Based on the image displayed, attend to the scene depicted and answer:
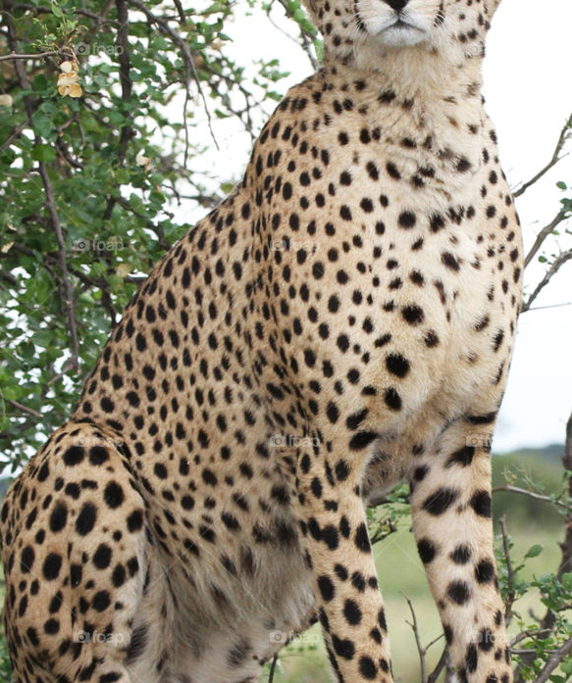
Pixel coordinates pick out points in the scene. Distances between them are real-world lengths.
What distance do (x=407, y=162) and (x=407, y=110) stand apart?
13 centimetres

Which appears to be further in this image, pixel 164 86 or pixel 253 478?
pixel 164 86

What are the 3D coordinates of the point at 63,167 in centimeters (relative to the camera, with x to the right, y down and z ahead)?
(-87, -69, 539)

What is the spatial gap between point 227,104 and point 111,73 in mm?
986

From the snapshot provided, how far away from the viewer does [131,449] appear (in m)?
3.82

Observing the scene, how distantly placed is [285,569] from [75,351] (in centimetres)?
121

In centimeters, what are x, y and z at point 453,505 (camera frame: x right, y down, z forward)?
(43, 42, 354)

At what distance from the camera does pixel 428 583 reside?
11.7 feet

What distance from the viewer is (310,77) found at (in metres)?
3.70

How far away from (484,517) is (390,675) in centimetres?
53

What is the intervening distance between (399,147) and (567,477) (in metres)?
1.70

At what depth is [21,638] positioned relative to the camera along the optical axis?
3.70 m

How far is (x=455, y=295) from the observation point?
133 inches

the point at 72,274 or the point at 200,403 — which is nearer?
the point at 200,403

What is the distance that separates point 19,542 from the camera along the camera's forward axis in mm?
3744

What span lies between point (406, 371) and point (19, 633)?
1293mm

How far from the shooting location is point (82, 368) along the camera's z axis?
16.0ft

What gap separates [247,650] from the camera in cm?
395

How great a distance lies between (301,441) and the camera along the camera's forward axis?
340cm

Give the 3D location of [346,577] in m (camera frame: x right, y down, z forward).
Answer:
(0.14, 0.56, 3.27)
